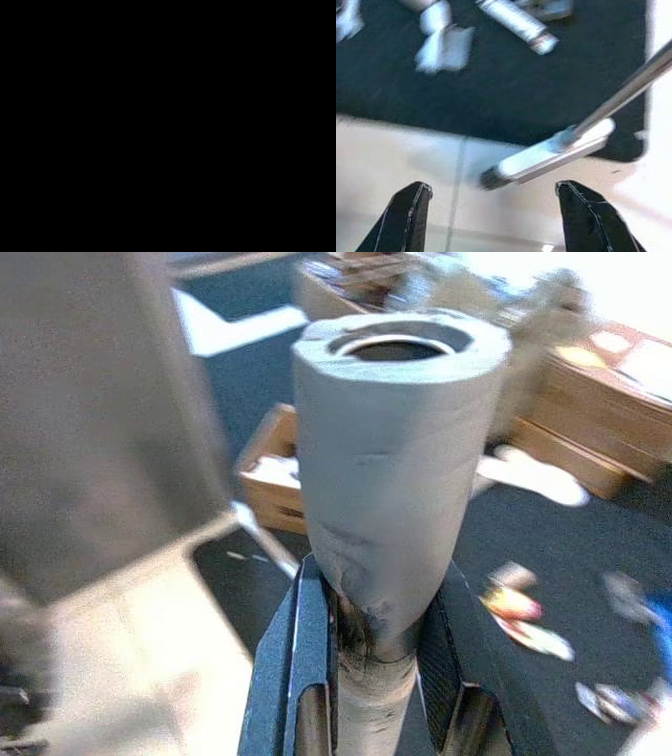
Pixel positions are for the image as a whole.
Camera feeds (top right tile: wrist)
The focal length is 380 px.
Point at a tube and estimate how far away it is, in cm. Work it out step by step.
Location: (518, 21)
Opposite edges: (510, 30), (525, 11)
Span in pixels = √((525 − 510)² + (30 − 11)²) = 24 px
Actual span ≈ 4.8 cm
Depth = focal length × actual span / span in pixels = 380 × 4.8 / 24 = 76.0 cm
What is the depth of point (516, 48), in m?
0.784
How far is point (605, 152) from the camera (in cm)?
74.1
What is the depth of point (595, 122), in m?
0.503
